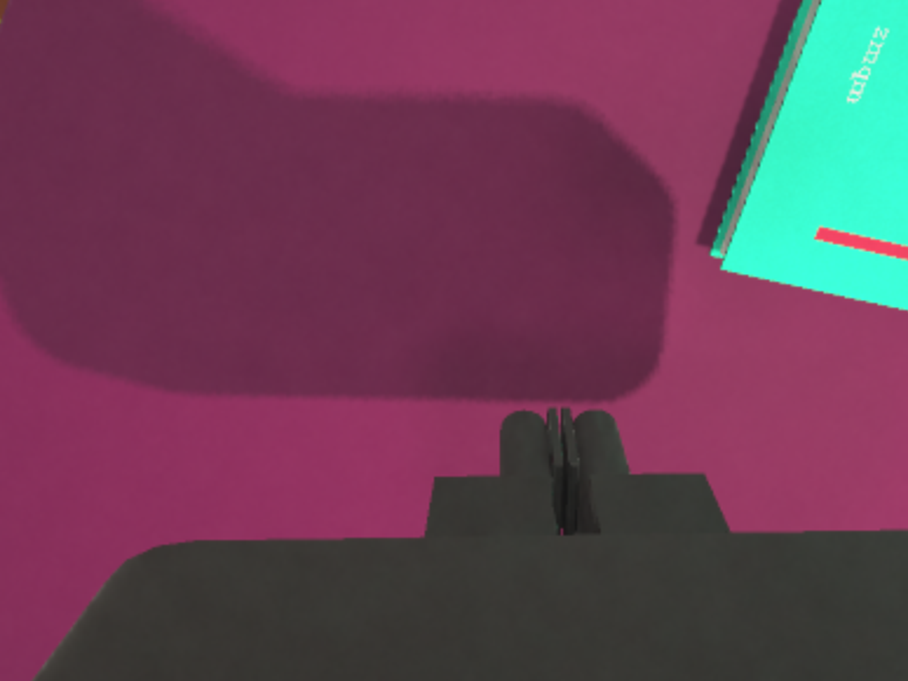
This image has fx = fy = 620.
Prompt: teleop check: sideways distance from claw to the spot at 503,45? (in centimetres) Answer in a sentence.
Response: The left-right offset of the spot at 503,45 with respect to the end effector is 1.1 centimetres left.

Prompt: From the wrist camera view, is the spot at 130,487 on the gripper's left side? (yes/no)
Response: yes

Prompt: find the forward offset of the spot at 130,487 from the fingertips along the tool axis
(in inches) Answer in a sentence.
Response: Along the tool axis, the spot at 130,487 sits beyond the tool tip by 1.9 inches.

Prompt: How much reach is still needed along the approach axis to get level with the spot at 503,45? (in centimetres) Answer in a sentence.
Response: For the fingertips to be even with the spot at 503,45, the arm must advance 4.2 centimetres.

